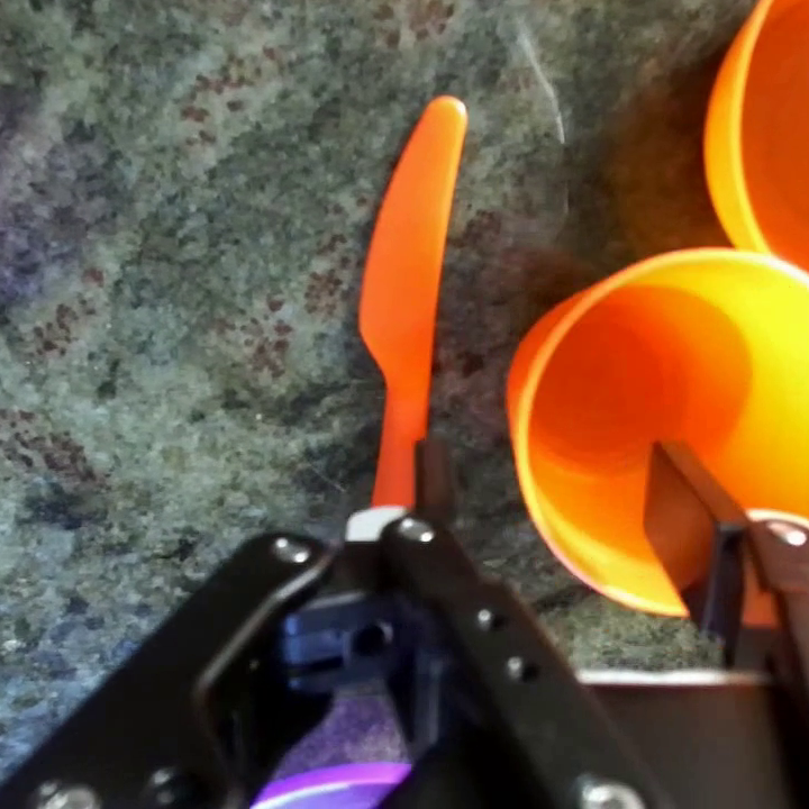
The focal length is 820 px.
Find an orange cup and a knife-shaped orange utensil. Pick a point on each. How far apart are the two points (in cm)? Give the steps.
Orange cup: at (705, 352), depth ≈ 22.5 cm
Knife-shaped orange utensil: at (400, 271), depth ≈ 24.2 cm
Gap across the image ≈ 8.7 cm
Depth gap = 24.2 − 22.5 = 1.7 cm
Straight-line distance = √(gap across the image² + depth gap²) = √(8.7² + 1.7²) = 8.9 cm
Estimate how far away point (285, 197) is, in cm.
23.8
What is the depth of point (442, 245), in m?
0.24
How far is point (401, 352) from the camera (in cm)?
24.6
